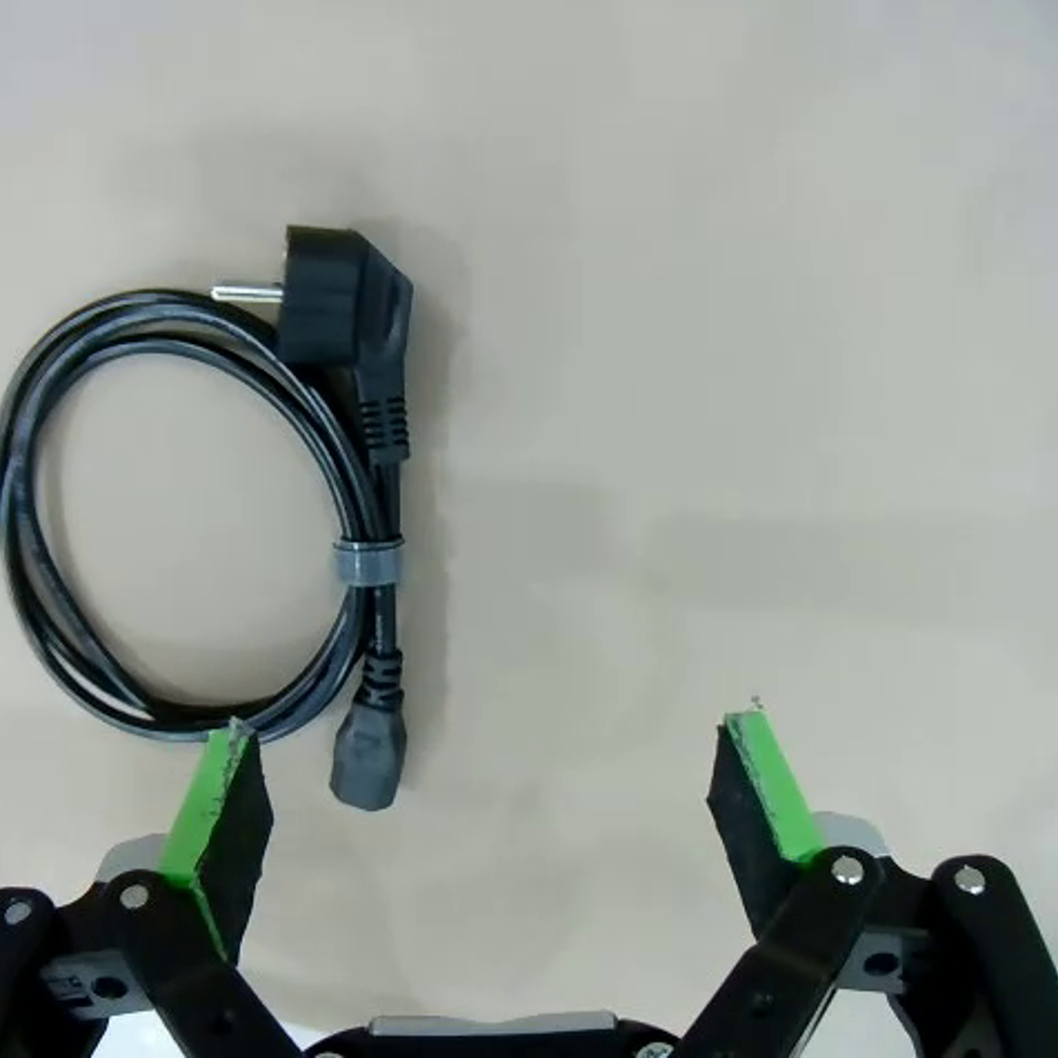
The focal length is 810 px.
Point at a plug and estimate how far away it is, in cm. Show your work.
Position in the image: (367, 767)
Edge pixels: (342, 724), (406, 733)
Span in pixels = √((406 - 342)² + (733 - 724)²) = 65 px
Actual span ≈ 2.0 cm
Distance from the camera = focal length × actual span / span in pixels = 810 × 2.0 / 65 = 24.9 cm
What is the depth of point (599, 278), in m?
0.215
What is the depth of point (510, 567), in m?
0.242
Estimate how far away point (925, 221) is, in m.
0.197
